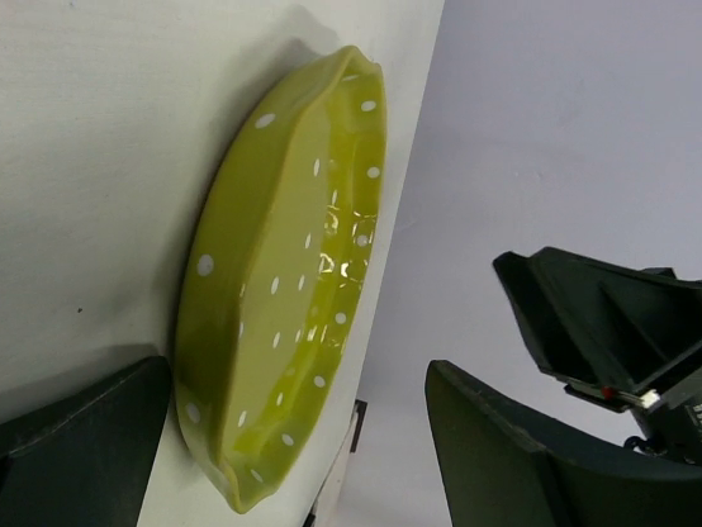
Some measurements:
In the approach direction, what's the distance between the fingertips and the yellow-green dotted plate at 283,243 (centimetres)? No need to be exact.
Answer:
around 7 centimetres
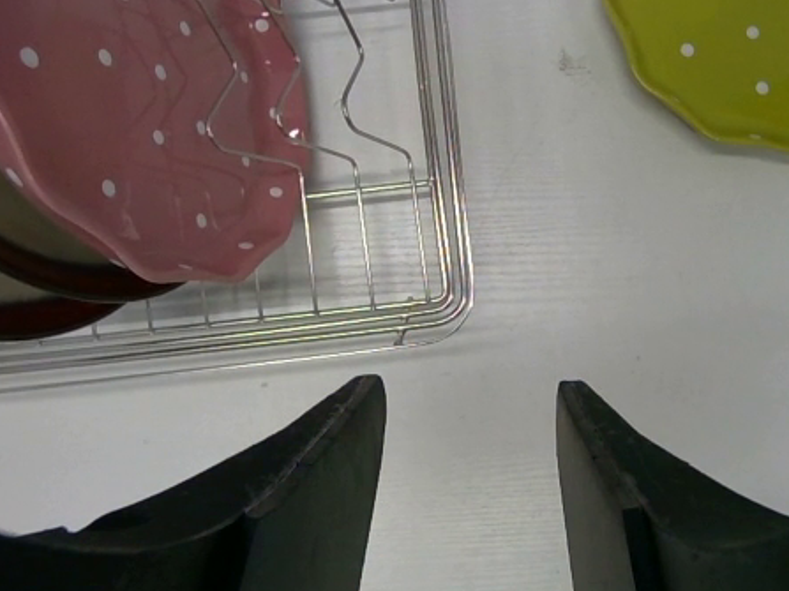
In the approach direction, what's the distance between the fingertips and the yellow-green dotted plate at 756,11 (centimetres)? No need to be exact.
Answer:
around 30 centimetres
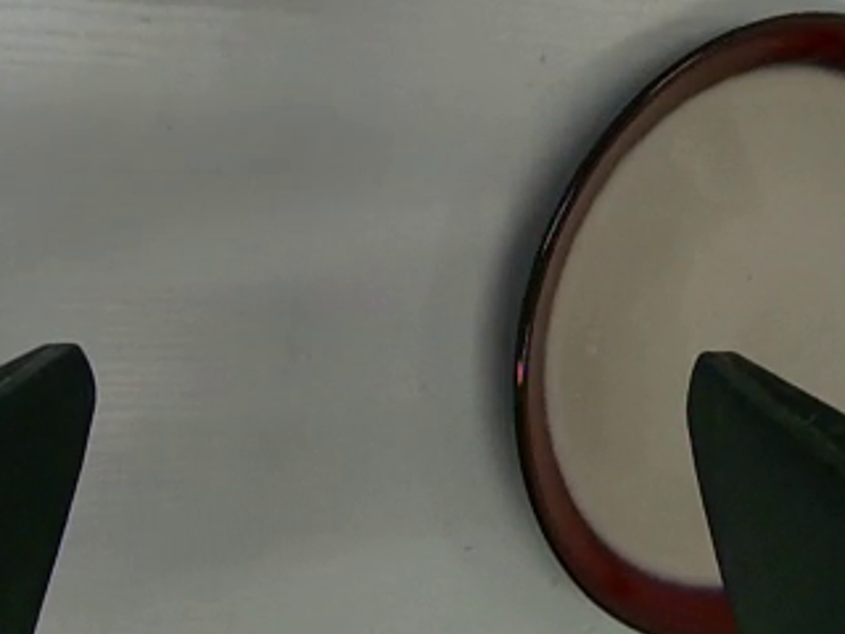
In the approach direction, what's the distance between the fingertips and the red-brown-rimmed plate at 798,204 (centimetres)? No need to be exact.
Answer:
around 15 centimetres
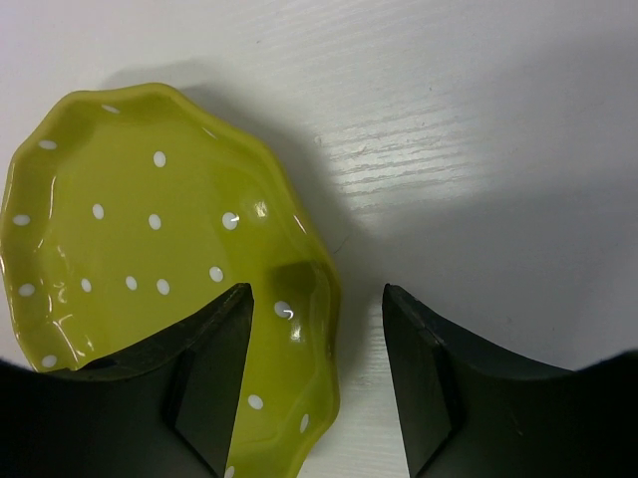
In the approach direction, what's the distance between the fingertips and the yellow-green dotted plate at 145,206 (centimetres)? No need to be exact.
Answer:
around 5 centimetres
